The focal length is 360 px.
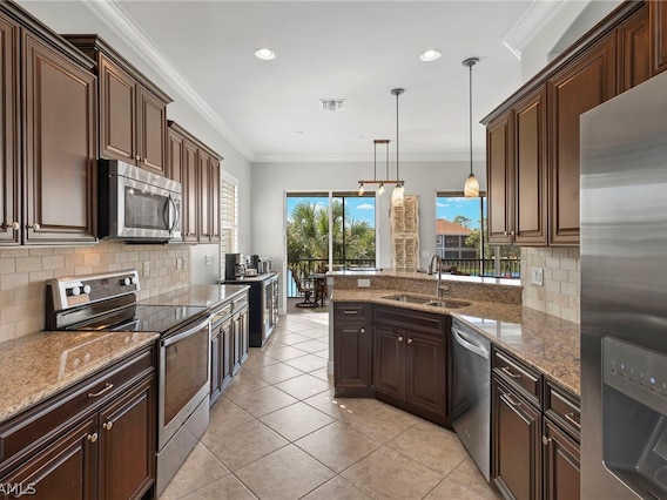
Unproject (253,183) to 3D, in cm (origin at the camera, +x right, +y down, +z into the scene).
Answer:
(-153, -126, 688)

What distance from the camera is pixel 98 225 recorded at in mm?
1979

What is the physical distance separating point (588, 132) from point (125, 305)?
2.79 metres

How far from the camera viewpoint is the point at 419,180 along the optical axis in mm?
6975

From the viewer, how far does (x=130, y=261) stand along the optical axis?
9.33 ft

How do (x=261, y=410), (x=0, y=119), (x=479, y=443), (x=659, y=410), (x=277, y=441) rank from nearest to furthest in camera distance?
(x=659, y=410)
(x=0, y=119)
(x=479, y=443)
(x=277, y=441)
(x=261, y=410)

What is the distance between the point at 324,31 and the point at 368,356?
2.74 m

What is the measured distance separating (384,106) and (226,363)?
3428 millimetres

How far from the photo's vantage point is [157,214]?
97.9 inches

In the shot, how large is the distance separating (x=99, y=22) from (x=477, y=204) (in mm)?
6559

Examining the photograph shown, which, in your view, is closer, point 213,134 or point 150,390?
point 150,390

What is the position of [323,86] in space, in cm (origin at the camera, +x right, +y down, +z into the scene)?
(-11, -174, 386)

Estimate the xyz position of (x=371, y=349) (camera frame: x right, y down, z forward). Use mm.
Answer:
(344, 898, 3294)

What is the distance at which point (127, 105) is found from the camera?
2239 millimetres

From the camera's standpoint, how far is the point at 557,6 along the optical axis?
2426 mm

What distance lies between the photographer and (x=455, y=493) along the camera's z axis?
2.08 m

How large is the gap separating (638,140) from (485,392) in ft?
5.59

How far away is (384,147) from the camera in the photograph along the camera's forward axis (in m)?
6.34

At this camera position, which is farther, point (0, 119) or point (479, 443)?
point (479, 443)

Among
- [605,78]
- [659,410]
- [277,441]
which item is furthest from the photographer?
[277,441]

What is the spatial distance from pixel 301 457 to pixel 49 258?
196cm

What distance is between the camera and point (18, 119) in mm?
1460

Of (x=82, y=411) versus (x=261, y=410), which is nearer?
(x=82, y=411)
